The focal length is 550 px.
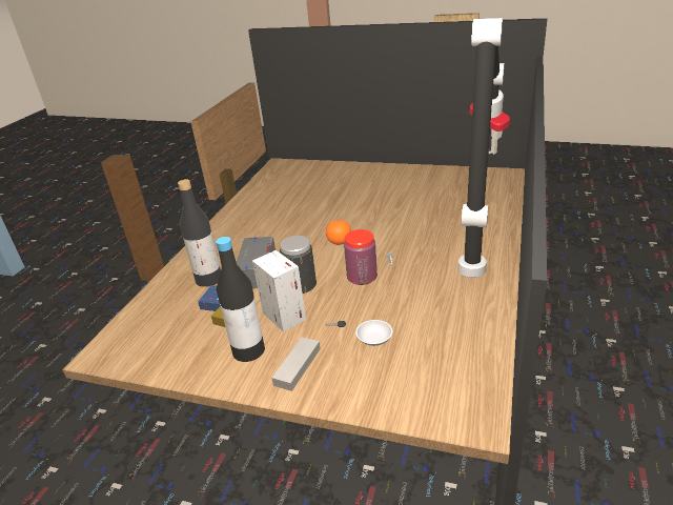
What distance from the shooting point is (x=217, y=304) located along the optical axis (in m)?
1.395

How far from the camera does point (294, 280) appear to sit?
127.5 centimetres

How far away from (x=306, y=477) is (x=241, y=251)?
2.710ft

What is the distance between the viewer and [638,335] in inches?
88.70

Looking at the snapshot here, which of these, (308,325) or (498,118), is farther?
(498,118)

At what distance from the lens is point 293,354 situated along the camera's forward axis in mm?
1213

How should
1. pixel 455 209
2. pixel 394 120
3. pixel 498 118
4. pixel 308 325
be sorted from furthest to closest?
pixel 394 120 → pixel 455 209 → pixel 498 118 → pixel 308 325

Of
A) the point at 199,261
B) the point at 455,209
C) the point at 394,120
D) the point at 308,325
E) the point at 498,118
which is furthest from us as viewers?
the point at 394,120

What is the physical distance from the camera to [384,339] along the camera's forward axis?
1.259 m

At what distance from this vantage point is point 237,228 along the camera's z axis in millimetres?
1777

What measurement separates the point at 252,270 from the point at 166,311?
24.8cm

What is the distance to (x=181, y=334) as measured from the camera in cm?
134.6

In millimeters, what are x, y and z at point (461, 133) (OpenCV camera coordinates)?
(450, -431, 1970)

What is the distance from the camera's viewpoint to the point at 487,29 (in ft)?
3.863

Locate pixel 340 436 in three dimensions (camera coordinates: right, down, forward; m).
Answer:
(0.013, 0.657, 1.954)

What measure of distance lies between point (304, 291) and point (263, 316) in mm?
129

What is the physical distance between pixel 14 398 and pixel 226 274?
5.487 ft

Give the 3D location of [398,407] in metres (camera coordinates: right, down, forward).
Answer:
(0.123, 0.310, 1.091)

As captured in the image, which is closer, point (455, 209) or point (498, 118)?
point (498, 118)

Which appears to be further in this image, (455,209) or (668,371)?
(668,371)

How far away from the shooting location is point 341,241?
160.4cm

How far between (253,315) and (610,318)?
1.795 metres

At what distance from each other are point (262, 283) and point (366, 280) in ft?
0.952
